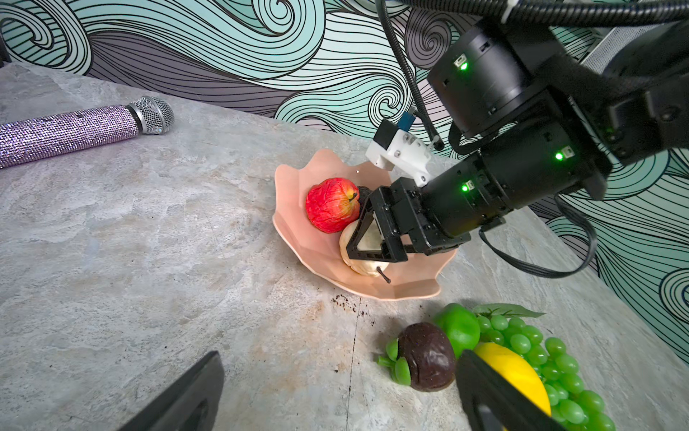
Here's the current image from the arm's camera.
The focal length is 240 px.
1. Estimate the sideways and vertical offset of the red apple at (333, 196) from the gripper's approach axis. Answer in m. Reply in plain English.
Go 0.003 metres left and 0.022 metres down.
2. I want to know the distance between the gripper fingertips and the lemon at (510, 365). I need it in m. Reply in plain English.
That's about 0.245 metres.
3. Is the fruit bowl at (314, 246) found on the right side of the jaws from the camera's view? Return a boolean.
false
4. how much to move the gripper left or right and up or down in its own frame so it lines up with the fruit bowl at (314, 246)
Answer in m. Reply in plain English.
You'd move 0.029 metres left and 0.081 metres down.
